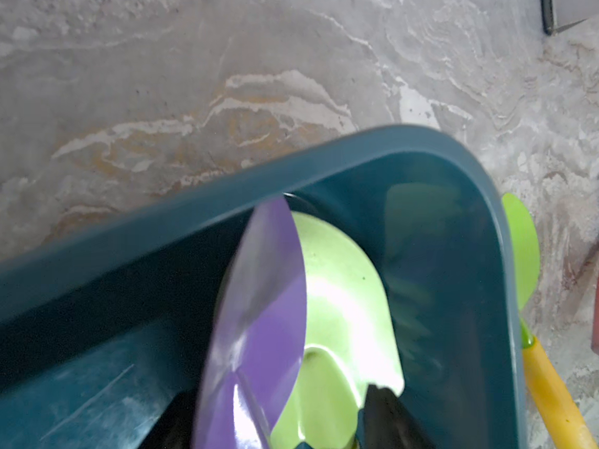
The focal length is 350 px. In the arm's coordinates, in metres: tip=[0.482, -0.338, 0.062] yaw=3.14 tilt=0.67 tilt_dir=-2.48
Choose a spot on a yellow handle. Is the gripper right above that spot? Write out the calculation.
Yellow handle: at (559, 411)
Going straight down, the gripper lands at: (222, 340)
Error right in the image ≈ 0.239 m
Error up in the image ≈ -0.098 m
Image right, in the arm's axes = (cos(yaw), sin(yaw)) = (cos(3.14), sin(3.14)) = (-1.000, 0.002)
Image up, in the arm's axes = (-sin(yaw), cos(yaw)) = (-0.002, -1.000)
Move = error right × image right + error up × image up = 0.239 × (-1.000, 0.002) + (-0.098) × (-0.002, -1.000) = (-0.239, 0.098) m
Target = tip + move = (0.482, -0.338) + (-0.239, 0.098) = (0.243, -0.240) m
Length of the move = √((-0.239)² + 0.098²) = 0.258 m
Lined up (within 0.02 m)? 0.258 ≥ 0.02, so no
